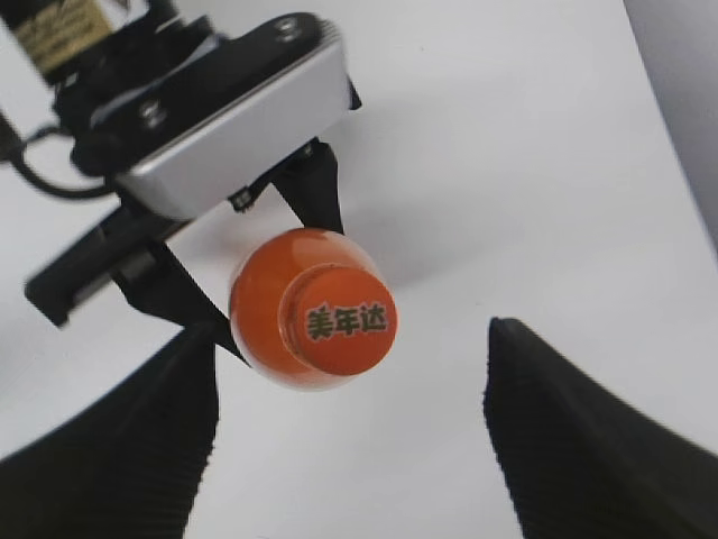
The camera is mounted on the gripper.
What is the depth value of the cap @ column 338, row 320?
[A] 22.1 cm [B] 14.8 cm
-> B
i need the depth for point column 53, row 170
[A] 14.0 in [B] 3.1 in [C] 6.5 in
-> A
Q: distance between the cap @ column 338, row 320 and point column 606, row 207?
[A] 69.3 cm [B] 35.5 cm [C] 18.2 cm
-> B
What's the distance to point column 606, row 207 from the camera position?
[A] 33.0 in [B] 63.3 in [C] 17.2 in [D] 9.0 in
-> C
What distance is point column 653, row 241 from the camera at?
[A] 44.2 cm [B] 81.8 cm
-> A
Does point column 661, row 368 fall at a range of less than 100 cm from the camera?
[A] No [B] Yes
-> B
